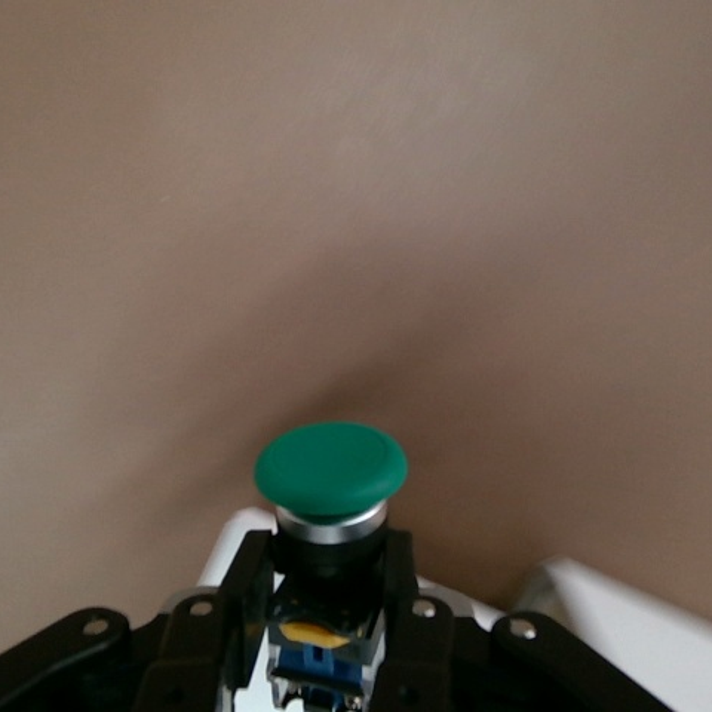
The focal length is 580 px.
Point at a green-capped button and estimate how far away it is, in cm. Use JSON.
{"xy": [324, 467], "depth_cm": 14.3}
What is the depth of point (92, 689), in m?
0.102
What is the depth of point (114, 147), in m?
0.327
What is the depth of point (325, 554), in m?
0.140
